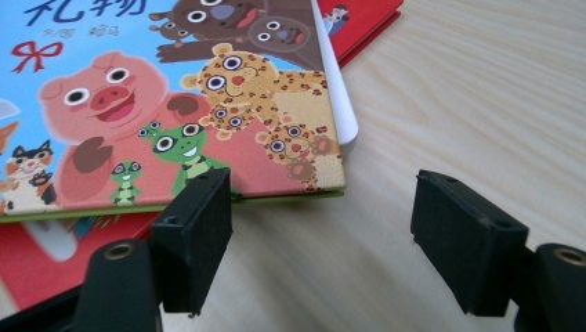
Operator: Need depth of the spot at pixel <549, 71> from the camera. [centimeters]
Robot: 16.9 centimeters
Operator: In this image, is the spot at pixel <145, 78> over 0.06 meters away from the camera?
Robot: yes
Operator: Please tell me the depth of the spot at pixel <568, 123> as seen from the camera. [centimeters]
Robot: 15.1 centimeters
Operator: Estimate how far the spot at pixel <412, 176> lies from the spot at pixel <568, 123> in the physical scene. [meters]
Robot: 0.089 meters
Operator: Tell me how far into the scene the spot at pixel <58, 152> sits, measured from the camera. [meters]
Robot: 0.107 meters
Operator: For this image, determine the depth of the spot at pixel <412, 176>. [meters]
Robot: 0.139 meters
